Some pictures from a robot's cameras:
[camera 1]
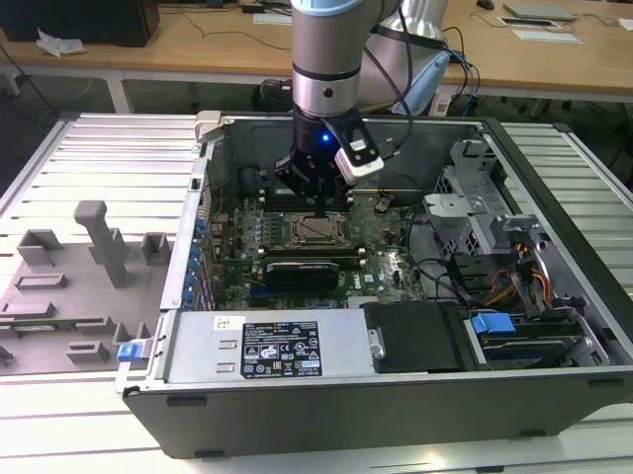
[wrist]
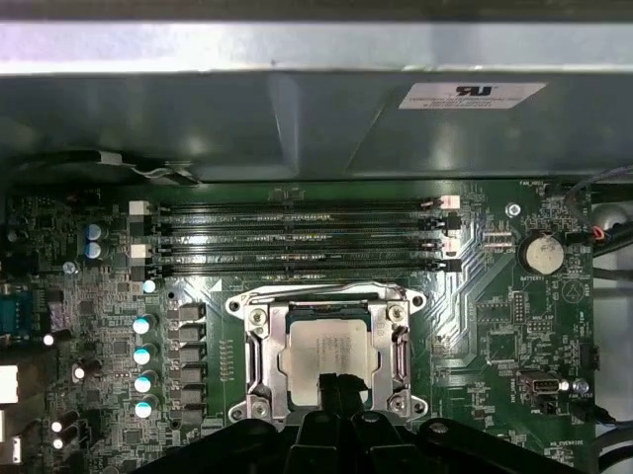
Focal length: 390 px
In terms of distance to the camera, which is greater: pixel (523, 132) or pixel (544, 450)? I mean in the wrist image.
pixel (544, 450)
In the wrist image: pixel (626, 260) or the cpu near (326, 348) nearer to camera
cpu near (326, 348)
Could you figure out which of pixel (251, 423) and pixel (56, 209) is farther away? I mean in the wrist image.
pixel (56, 209)
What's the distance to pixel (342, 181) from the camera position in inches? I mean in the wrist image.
8.0
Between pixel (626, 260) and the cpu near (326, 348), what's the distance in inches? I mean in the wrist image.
7.2
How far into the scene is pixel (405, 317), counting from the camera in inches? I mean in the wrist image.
7.8
